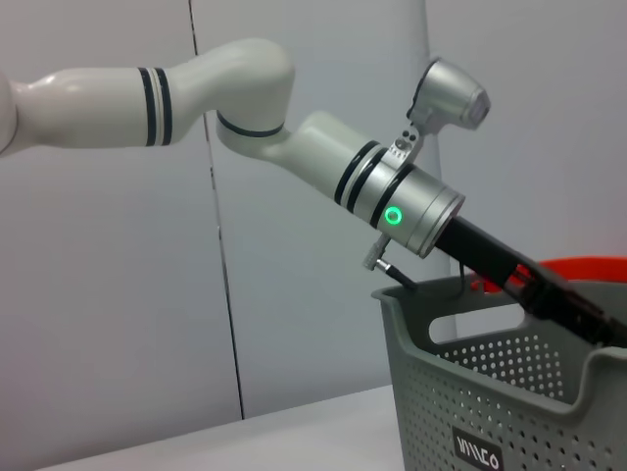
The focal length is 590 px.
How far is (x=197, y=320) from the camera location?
86.4 centimetres

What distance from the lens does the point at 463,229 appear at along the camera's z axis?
50.1 centimetres

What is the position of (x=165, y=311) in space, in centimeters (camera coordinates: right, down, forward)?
(-22.0, 10.6, 84.9)

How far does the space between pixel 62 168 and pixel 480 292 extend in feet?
1.844

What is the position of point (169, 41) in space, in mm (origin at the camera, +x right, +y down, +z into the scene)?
(-205, -269, 823)

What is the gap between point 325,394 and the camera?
0.928 m

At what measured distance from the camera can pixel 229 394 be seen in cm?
88.7

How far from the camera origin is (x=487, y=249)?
499 mm

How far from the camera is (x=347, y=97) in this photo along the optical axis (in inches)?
35.22

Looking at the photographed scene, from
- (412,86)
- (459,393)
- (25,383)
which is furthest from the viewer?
(412,86)

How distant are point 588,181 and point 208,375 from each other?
57.2 cm

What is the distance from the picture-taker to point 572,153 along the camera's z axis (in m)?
0.674

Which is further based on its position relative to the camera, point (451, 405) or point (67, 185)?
point (67, 185)

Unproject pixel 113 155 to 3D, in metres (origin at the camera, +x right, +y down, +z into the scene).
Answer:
(-0.281, -0.112, 0.814)

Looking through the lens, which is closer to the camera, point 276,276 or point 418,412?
point 418,412

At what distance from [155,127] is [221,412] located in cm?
52.3

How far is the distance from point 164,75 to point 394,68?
49.2cm

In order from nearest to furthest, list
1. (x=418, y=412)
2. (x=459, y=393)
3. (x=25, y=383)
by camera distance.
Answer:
(x=459, y=393), (x=418, y=412), (x=25, y=383)

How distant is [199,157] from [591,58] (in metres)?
0.510

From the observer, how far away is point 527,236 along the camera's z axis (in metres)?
0.762

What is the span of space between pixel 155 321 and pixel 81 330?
0.315 ft

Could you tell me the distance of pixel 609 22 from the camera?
23.94 inches

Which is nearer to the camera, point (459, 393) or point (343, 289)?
point (459, 393)
